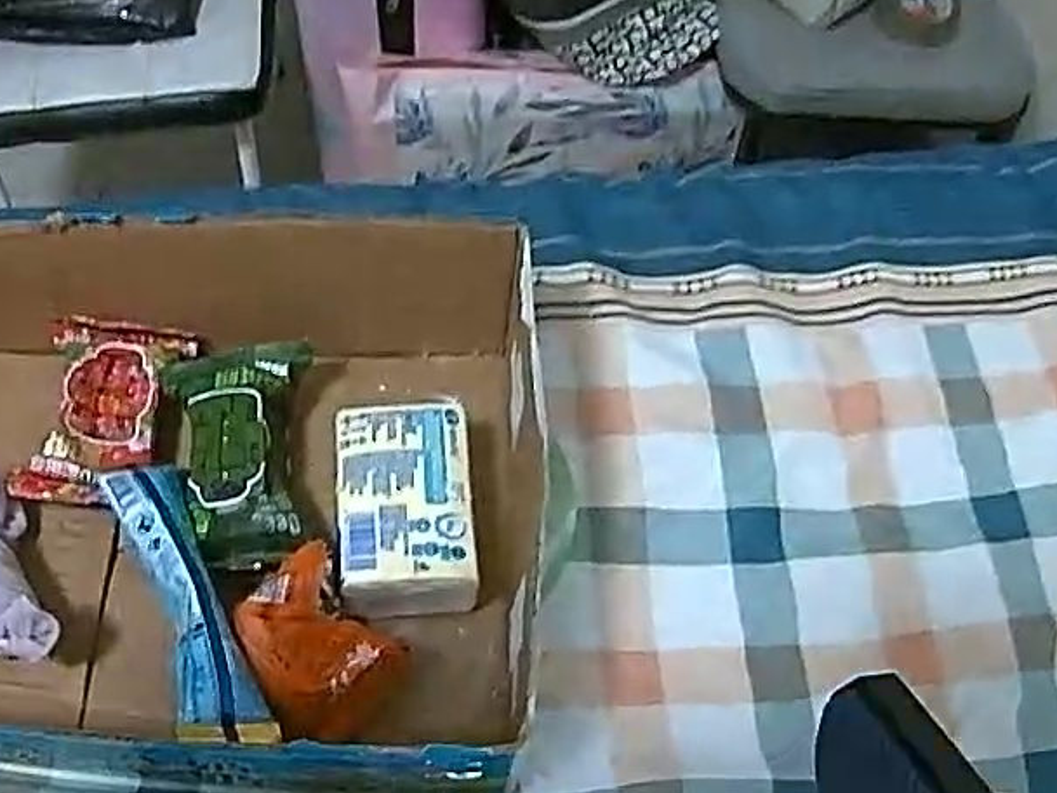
**If the green packet at (235, 442) and the white-blue tissue pack traded places, would the white-blue tissue pack end up to the left or right of the green packet at (235, 442)?**
left

**If the white-blue tissue pack tows the red packet at (110, 399) behind it, which way is the pair heading in the image, right or left?**
right

**Scanning the photo from top to bottom, which of the red packet at (110, 399) or the orange packet at (319, 651) would you reach first?**
the red packet

**If the photo were flipped upside down, which of the long blue packet at (197, 613) or the green packet at (235, 442) would end up nearer the top edge?**
the long blue packet

